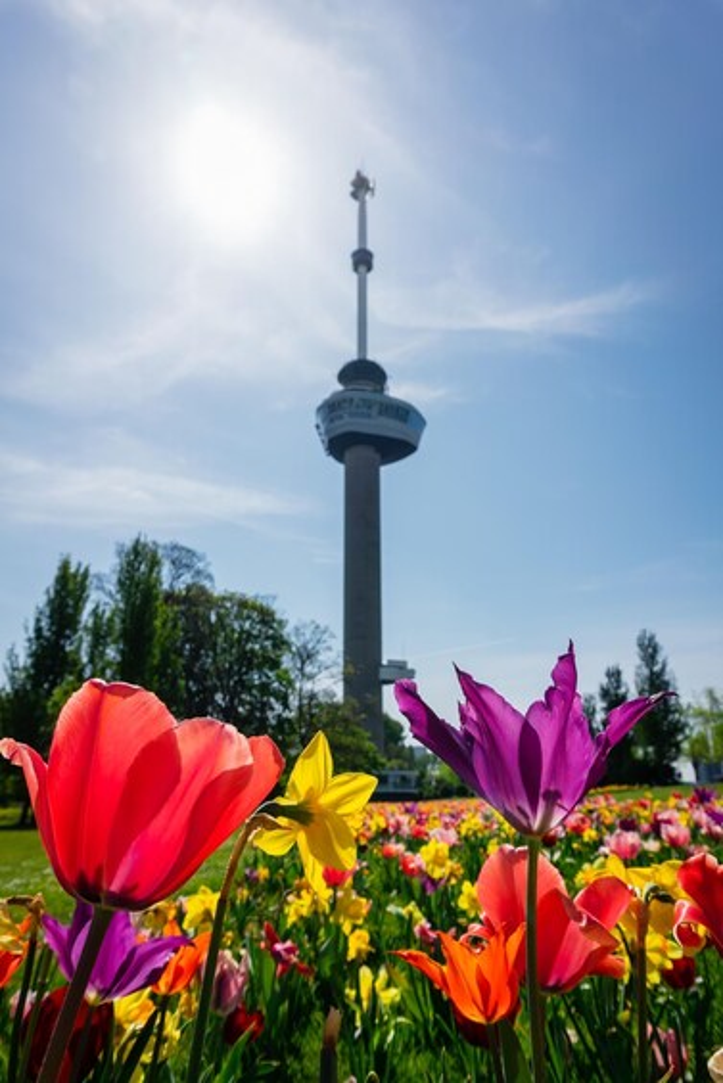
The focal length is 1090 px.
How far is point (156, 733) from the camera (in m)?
0.401
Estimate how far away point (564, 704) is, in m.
0.479
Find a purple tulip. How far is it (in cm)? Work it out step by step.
Position in the image: (524, 746)
Endpoints: (413, 733), (608, 754)
Apparent span = sqrt((608 - 413)^2 + (754 - 733)^2) = 196 px
Real span ≈ 8.7 cm
Depth = focal length * real span / apparent span = 1090 * 8.7 / 196 = 48.4 cm
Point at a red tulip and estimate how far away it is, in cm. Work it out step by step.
Position in the image: (555, 917)
Endpoints: (482, 869), (624, 965)
Apparent span = sqrt((624 - 482)^2 + (965 - 869)^2) = 171 px
Real span ≈ 8.0 cm
Depth = focal length * real span / apparent span = 1090 * 8.0 / 171 = 51.0 cm
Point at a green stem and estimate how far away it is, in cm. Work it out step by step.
Position in the image: (534, 965)
Endpoints: (530, 838), (537, 1082)
Apparent span = sqrt((537 - 530)^2 + (1082 - 838)^2) = 244 px
Real span ≈ 9.9 cm
Depth = focal length * real span / apparent span = 1090 * 9.9 / 244 = 44.2 cm
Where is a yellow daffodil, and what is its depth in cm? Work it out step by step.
Position in the image: (319, 813)
Endpoints: (311, 886), (325, 737)
Apparent span = sqrt((325 - 311)^2 + (886 - 737)^2) = 150 px
Real span ≈ 6.7 cm
Depth = focal length * real span / apparent span = 1090 * 6.7 / 150 = 48.7 cm
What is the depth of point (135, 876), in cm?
39.7
